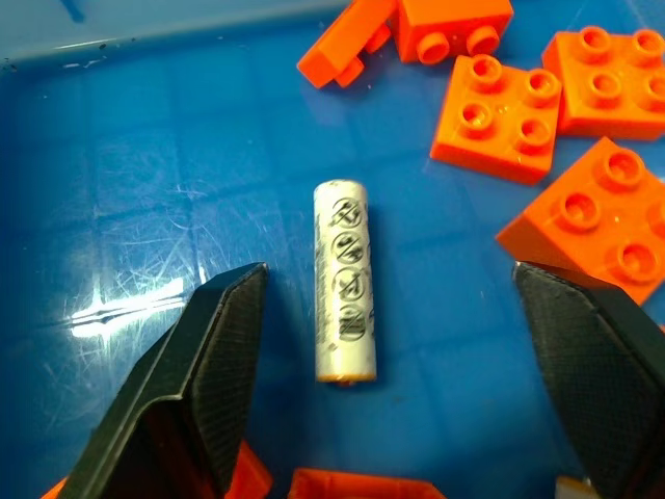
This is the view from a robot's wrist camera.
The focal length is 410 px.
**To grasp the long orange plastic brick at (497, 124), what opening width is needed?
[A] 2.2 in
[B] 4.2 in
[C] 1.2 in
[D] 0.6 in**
C

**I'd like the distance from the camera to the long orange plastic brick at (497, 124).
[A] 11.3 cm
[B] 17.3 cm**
A

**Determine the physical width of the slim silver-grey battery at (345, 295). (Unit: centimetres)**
1.3 cm

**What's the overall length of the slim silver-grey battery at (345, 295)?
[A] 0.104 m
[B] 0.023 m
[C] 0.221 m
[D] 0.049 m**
D

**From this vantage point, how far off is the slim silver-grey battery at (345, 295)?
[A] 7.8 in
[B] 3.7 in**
B

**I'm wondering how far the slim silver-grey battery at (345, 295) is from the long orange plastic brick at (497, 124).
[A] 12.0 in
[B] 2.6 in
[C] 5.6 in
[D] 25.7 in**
B

